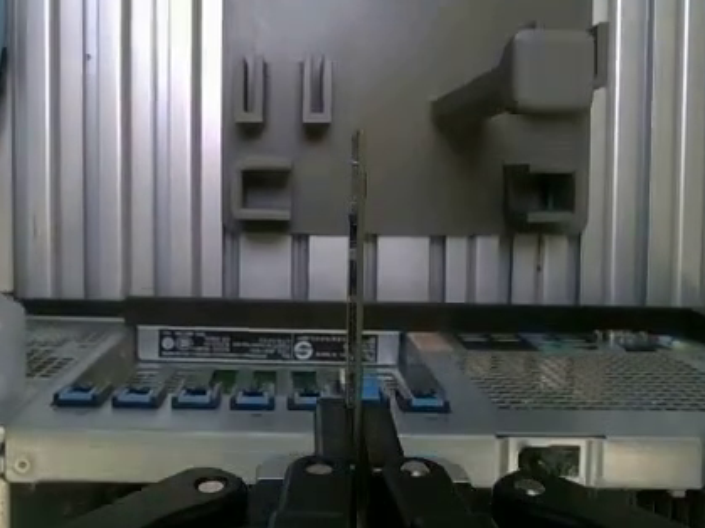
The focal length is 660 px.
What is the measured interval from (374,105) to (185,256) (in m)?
0.14

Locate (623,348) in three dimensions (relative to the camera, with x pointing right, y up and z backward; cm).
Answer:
(13.6, -4.2, -34.8)

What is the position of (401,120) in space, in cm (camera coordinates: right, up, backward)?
(2.7, 8.0, -36.8)

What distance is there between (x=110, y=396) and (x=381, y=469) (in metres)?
0.16

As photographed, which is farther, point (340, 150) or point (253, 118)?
point (340, 150)

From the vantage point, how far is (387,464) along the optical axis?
0.12 metres

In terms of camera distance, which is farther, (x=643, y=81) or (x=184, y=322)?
(x=643, y=81)

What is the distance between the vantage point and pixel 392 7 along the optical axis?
36.0 centimetres

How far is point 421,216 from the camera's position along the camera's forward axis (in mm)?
378

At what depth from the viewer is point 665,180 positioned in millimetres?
395

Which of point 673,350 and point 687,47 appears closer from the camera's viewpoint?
point 673,350

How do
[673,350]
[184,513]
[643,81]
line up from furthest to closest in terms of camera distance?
[643,81] → [673,350] → [184,513]

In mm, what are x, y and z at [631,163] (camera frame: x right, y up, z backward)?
(161, 58, -392)

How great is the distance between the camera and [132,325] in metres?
0.35

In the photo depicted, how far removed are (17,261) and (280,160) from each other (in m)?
0.16

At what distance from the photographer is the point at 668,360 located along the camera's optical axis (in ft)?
1.08

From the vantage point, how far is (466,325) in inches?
14.73

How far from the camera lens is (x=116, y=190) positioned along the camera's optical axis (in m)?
0.36

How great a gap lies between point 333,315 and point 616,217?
0.17 m

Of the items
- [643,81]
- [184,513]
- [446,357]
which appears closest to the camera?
[184,513]

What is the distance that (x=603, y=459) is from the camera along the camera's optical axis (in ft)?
0.73

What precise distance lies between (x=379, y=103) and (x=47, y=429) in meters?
0.24

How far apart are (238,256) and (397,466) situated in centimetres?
27.1
